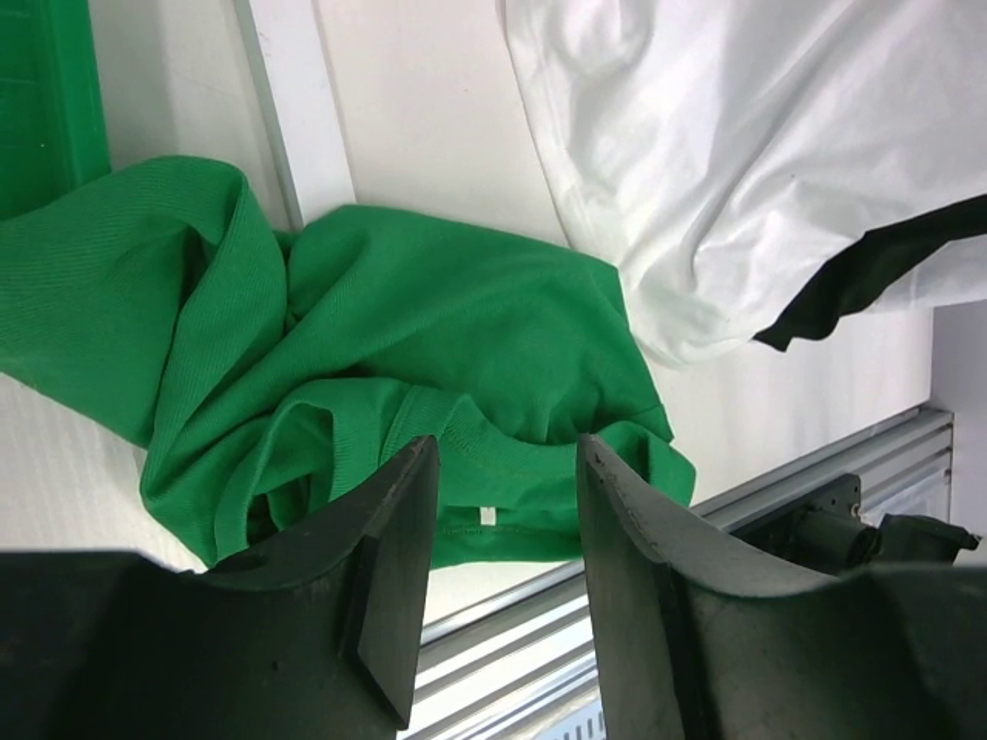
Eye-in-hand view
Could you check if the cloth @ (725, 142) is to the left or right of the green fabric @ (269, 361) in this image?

right

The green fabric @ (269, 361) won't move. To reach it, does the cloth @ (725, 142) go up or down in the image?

down

